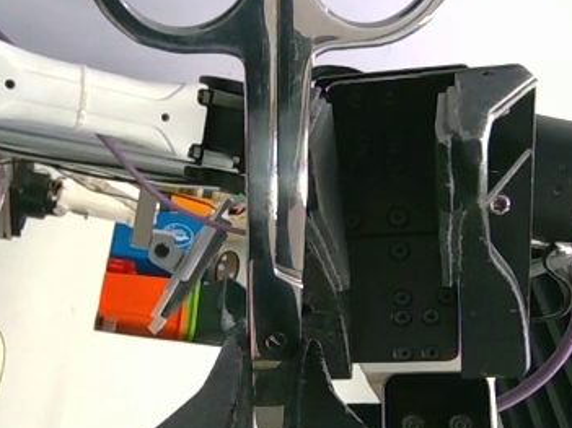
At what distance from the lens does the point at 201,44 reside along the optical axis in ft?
0.40

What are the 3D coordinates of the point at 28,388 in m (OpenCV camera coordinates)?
(-0.943, 0.638, 2.315)

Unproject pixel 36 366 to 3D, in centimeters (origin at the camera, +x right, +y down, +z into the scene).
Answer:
(-93.7, 57.6, 238.6)

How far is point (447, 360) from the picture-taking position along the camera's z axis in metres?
0.22

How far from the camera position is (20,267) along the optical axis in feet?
8.78

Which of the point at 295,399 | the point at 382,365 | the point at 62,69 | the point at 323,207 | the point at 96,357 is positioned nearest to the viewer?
the point at 295,399

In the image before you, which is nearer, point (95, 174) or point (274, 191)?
point (274, 191)

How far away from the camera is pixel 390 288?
21.8 cm

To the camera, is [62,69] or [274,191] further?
[62,69]

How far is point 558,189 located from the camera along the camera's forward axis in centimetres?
26.8

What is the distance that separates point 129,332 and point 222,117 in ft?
7.31

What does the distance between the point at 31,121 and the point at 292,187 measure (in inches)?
16.45

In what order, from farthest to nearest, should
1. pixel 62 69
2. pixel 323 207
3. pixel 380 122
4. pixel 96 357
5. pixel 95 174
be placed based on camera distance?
pixel 96 357
pixel 95 174
pixel 62 69
pixel 380 122
pixel 323 207

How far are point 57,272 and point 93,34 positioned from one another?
213.5 centimetres

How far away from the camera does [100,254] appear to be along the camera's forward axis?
288.6cm

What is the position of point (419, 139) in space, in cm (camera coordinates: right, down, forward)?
(4.1, -2.3, 20.0)

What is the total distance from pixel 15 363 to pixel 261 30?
8.302 ft

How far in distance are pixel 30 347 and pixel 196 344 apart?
66.3 centimetres

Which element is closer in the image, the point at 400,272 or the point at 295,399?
the point at 295,399

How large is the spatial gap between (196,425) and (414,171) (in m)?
0.13

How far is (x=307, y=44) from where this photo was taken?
12.2 cm

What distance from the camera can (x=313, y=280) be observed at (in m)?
0.18

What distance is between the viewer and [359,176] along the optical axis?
0.681 ft
